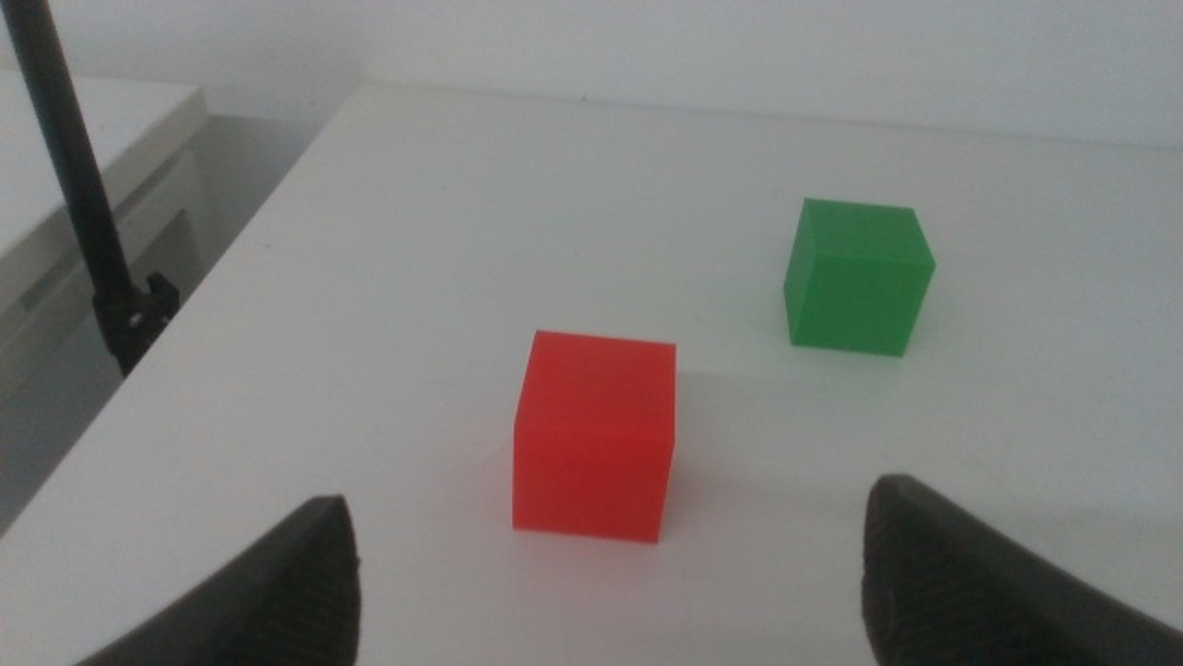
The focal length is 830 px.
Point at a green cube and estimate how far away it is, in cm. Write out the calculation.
Location: (854, 274)
Opposite edges: (850, 350), (868, 203)
Span in pixels = √((868 - 850)² + (350 - 203)²) = 148 px
True span ≈ 6.8 cm
Depth = focal length × true span / span in pixels = 830 × 6.8 / 148 = 38.1 cm
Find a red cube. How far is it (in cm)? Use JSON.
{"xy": [596, 431], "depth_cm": 25.8}
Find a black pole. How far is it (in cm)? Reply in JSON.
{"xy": [78, 204], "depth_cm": 40.2}
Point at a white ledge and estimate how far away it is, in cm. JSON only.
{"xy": [145, 123], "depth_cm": 51.7}
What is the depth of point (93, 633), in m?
0.25
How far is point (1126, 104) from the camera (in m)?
0.58
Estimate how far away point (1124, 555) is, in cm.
29.6
